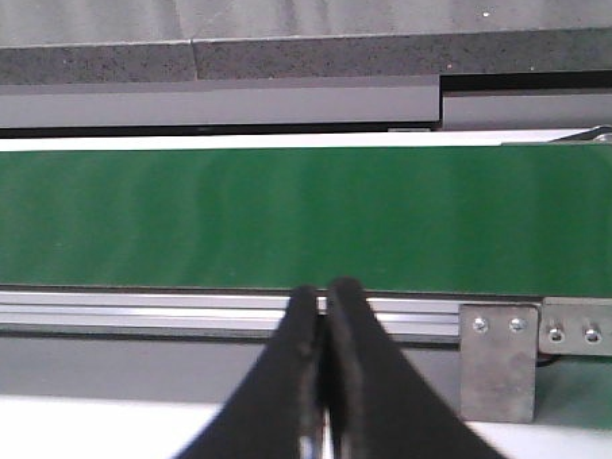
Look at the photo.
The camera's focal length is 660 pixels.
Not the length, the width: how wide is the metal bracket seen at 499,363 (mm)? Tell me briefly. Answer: The width across the metal bracket seen at 499,363 works out to 32 millimeters.
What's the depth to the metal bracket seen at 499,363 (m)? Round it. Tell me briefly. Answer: The estimated depth of the metal bracket seen at 499,363 from the camera is 0.29 meters.
